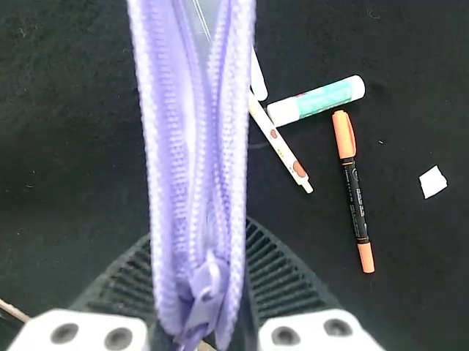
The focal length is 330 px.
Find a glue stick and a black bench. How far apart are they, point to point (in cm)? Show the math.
Glue stick: pixel (316, 100), depth ≈ 26.8 cm
Black bench: pixel (73, 110), depth ≈ 26.2 cm
Difference across the image ≈ 19.2 cm
Depth difference = 26.8 - 26.2 = 0.6 cm
Straight-line distance = sqrt(difference across the image^2 + depth difference^2) = sqrt(19.2^2 + 0.6^2) = 19.2 cm
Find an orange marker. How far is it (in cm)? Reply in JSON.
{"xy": [354, 190], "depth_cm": 28.1}
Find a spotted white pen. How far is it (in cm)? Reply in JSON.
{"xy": [281, 150], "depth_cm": 27.4}
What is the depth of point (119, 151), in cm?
26.5
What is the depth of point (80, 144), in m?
0.262
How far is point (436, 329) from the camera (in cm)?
29.4
